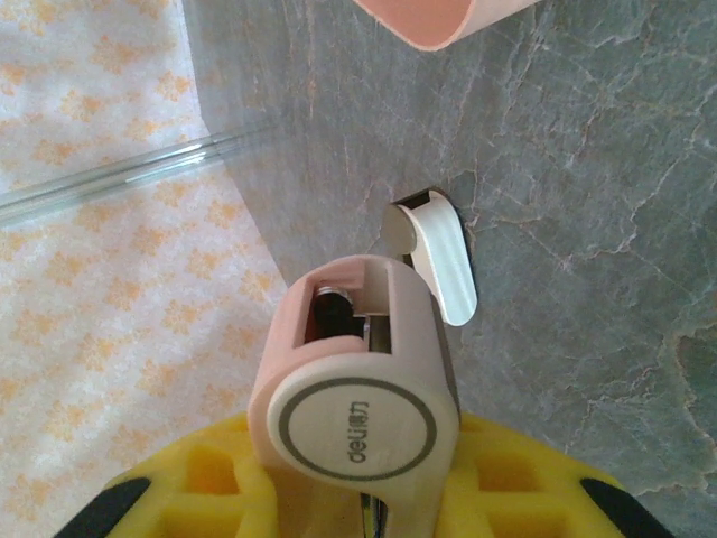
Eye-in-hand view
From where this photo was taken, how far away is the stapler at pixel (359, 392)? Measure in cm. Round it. 6 cm.
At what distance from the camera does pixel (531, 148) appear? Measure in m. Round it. 0.16 m or so.
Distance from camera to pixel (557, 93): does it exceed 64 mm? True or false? true
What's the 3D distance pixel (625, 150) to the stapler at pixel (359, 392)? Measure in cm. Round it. Looks like 11 cm.
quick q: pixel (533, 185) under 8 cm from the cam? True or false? false
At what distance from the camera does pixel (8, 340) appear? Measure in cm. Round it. Looks like 61 cm.
